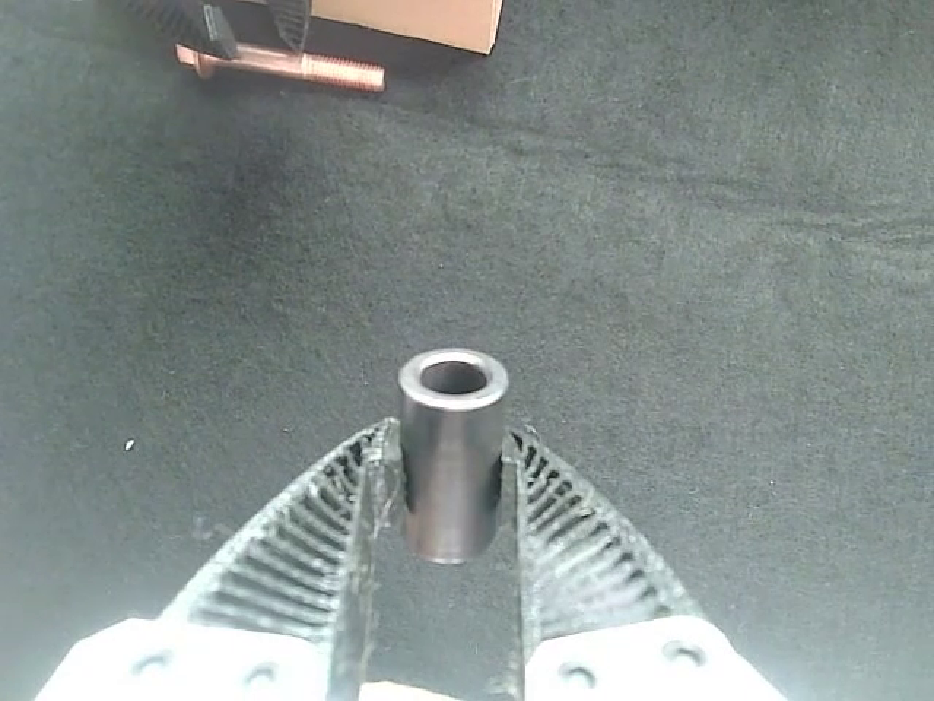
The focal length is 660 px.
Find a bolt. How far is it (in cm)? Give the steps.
Pixel: (279, 69)
Endpoints: (179, 57), (384, 74)
Apparent size = √((384 − 179)² + (74 − 57)²) = 206 px
Physical size ≈ 8.0 cm
Distance = focal length × physical size ÷ apparent size = 660 × 8.0 ÷ 206 = 25.6 cm
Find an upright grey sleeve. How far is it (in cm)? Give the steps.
Pixel: (454, 446)
Endpoints: (453, 349), (453, 562)
Apparent size = 562 − 349 = 213 px
Physical size ≈ 4.1 cm
Distance = focal length × physical size ÷ apparent size = 660 × 4.1 ÷ 213 = 12.7 cm
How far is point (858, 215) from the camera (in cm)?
25.8
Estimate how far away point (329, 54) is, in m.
0.262
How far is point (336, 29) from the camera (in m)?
0.263
